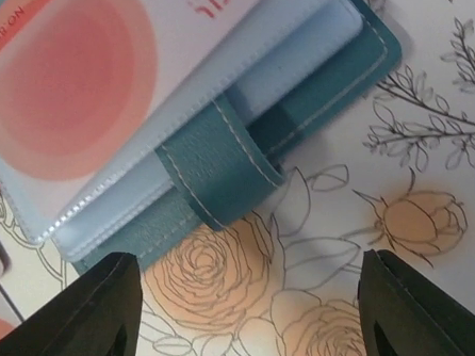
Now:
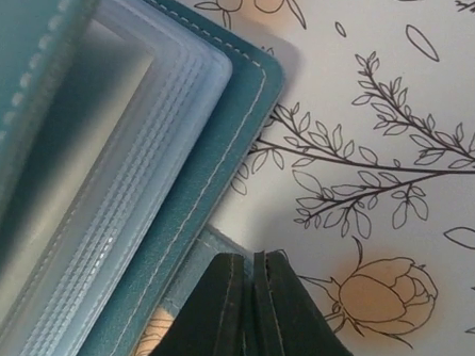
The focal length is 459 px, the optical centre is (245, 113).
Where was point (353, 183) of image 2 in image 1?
[422, 124]
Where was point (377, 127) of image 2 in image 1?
[456, 82]
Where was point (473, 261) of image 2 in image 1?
out of view
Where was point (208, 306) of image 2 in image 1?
on the gripper
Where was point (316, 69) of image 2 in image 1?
[418, 22]
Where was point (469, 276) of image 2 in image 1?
out of view
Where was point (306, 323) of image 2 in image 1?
on the gripper
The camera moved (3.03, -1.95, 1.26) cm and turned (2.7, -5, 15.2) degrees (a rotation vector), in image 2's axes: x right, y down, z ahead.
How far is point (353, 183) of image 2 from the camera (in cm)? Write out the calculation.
Same point in image 1: (422, 124)
Lens distortion: small
Corrected for the turn = (422, 124) rotated by (-2.7, 5, -15.2) degrees = (469, 92)
Disparity in x = 469 - 353 = 116 px
Pixels from centre = 469 - 245 = 224 px
Depth = (focal length * move right - pixels from centre * move ahead) / disparity = (459 * 3.03 - 224 * 1.26) / 116 = (1390.77 - 282.24) / 116 = 1108.53 / 116 = 9.6 cm
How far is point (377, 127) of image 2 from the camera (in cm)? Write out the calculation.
Same point in image 1: (456, 82)
Lens distortion: small
Corrected for the turn = (456, 82) rotated by (-2.7, 5, -15.2) degrees = (491, 41)
Disparity in x = 491 - 377 = 114 px
Pixels from centre = 491 - 245 = 246 px
Depth = (focal length * move right - pixels from centre * move ahead) / disparity = (459 * 3.03 - 246 * 1.26) / 114 = (1390.77 - 309.96) / 114 = 1080.81 / 114 = 9.5 cm
